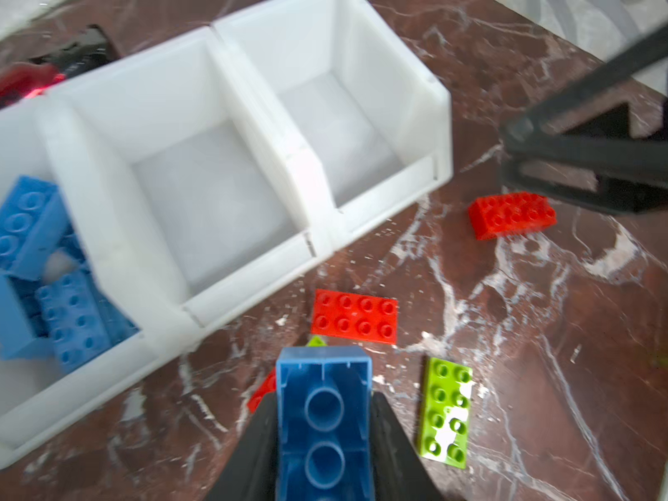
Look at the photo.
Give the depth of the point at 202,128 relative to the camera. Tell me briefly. Around 26 centimeters.
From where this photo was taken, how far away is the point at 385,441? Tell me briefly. Around 7 centimeters.
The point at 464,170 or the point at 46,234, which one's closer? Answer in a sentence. That's the point at 46,234.
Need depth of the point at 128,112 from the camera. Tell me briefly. 21 centimeters or so.
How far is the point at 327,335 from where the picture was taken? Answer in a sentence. The depth is 22 centimeters.
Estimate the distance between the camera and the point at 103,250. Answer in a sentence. Its depth is about 15 centimeters.
